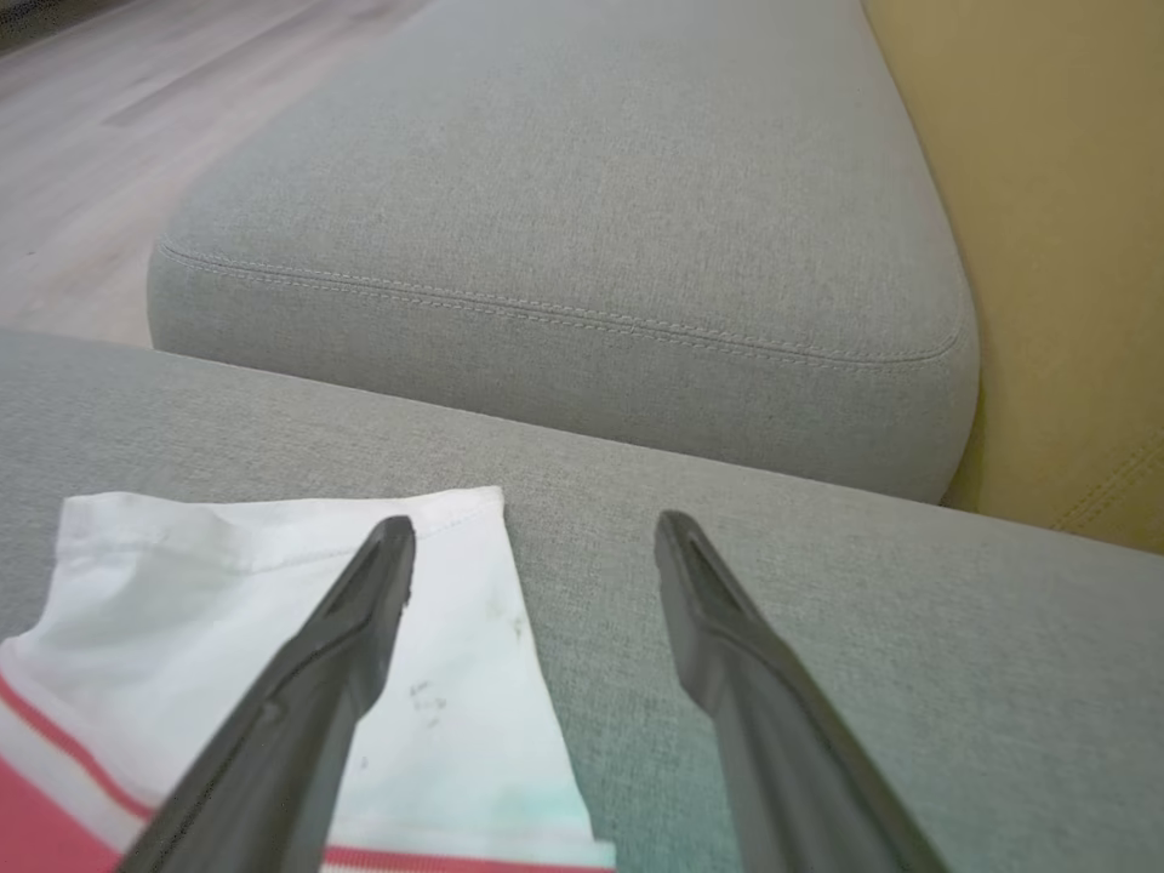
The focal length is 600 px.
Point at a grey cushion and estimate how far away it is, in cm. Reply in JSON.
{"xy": [586, 226], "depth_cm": 35.0}
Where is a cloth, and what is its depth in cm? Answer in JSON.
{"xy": [57, 747], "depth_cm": 13.1}
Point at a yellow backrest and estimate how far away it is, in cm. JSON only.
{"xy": [1102, 110], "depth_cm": 29.7}
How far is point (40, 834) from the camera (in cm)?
12.2
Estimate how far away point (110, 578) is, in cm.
15.2
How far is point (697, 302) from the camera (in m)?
0.327
